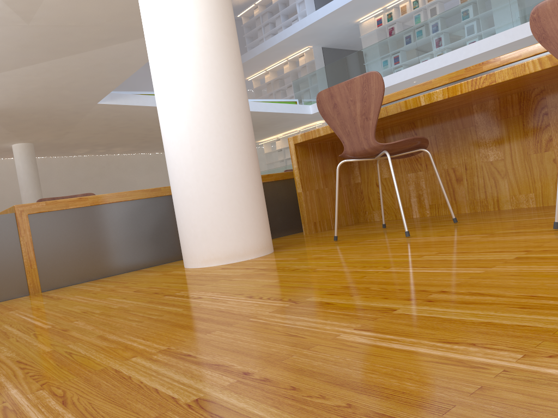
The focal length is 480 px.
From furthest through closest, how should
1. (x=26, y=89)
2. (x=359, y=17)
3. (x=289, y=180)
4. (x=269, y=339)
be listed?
(x=359, y=17) > (x=26, y=89) > (x=289, y=180) > (x=269, y=339)

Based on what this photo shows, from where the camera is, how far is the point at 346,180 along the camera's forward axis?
3.16m

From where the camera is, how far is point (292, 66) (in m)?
13.9

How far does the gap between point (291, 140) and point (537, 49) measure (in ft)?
4.44

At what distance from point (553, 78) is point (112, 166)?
12895 mm

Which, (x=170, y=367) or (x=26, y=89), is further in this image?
(x=26, y=89)

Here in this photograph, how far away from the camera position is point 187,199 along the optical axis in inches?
83.5

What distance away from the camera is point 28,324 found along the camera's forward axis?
1418 millimetres

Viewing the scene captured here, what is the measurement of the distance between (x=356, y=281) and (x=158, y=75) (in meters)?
1.40

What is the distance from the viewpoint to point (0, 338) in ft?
4.17

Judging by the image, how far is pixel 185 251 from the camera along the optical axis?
218cm

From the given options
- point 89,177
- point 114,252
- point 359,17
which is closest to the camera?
point 114,252

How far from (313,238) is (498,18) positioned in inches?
288

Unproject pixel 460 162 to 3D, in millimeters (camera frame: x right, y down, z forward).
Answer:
(969, -249, 2583)

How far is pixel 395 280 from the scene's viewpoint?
1.16 m

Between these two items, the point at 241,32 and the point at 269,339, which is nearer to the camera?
the point at 269,339

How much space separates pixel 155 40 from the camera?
83.6 inches

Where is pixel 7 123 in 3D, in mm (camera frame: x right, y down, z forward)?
(-4994, -1578, 8883)

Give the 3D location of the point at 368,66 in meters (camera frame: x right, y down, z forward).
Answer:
(1.90, -3.04, 10.30)

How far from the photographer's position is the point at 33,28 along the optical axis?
5.44m

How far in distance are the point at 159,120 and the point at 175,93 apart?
0.58ft

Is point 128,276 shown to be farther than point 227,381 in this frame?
Yes

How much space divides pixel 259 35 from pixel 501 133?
527 inches
